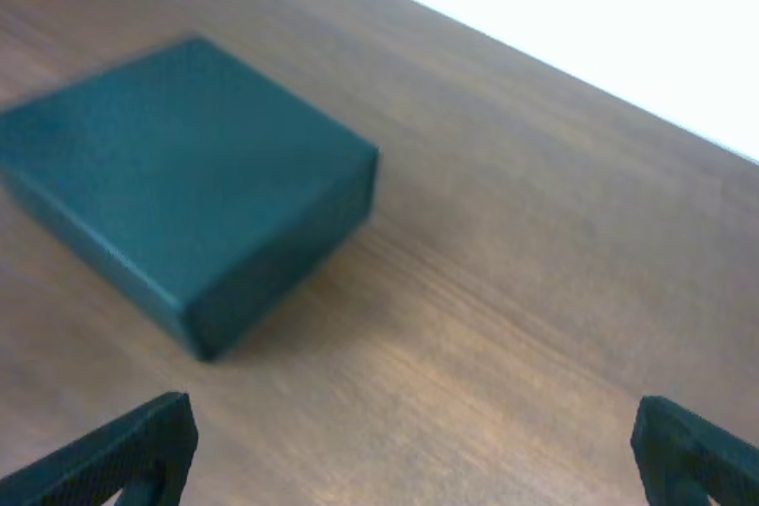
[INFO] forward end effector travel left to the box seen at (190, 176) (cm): 22.1
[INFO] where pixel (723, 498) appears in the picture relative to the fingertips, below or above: below
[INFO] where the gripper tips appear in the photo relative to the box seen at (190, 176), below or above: below
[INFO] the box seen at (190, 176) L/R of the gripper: left
